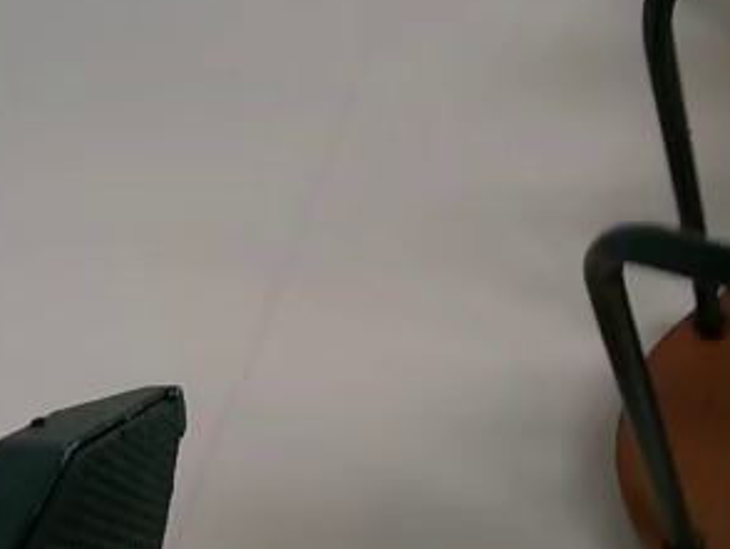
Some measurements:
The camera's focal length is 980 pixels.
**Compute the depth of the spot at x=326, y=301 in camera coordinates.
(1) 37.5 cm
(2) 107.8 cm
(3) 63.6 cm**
1

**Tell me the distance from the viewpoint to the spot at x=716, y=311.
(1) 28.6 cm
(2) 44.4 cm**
1

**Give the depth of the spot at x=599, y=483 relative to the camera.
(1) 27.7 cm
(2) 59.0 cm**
1

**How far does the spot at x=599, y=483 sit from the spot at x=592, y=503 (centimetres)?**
0.7 cm

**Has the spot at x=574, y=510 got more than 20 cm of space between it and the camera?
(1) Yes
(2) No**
1

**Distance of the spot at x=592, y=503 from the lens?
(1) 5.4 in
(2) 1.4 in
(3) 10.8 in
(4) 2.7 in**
3

